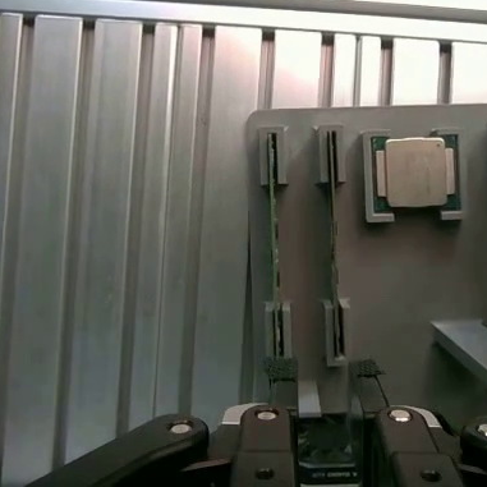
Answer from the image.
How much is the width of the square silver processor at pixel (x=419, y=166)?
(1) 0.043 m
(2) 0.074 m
1
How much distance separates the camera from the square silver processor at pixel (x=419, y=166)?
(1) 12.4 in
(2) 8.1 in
1
